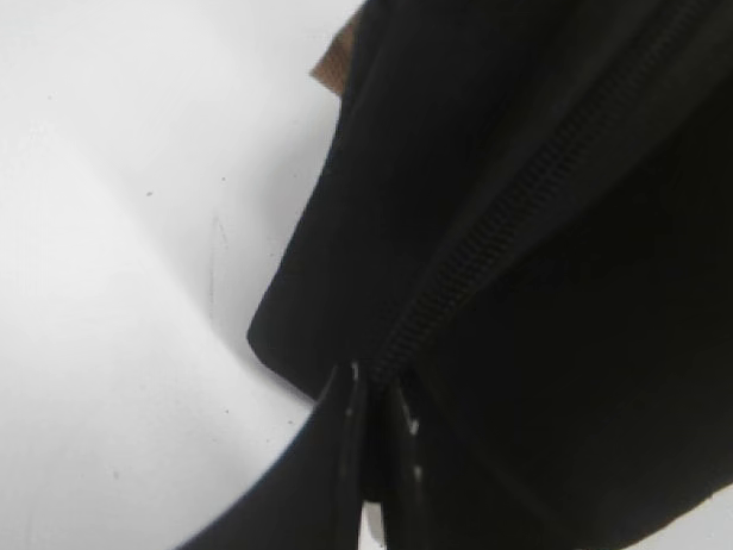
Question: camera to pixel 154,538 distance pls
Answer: Maybe 15 cm.

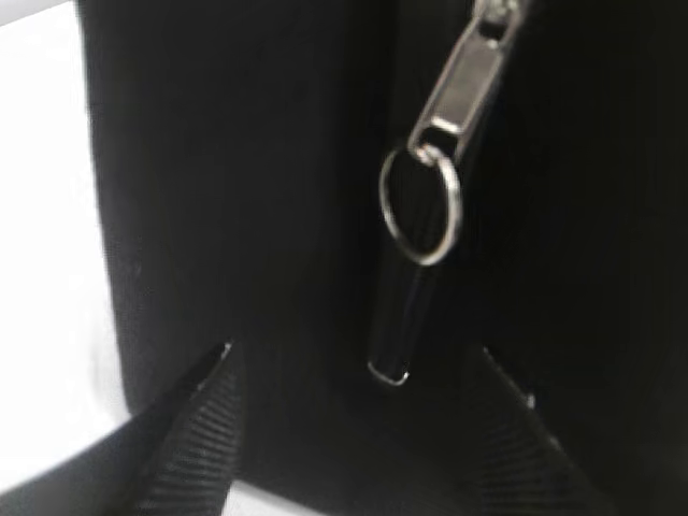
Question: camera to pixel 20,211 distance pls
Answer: Maybe 23 cm.

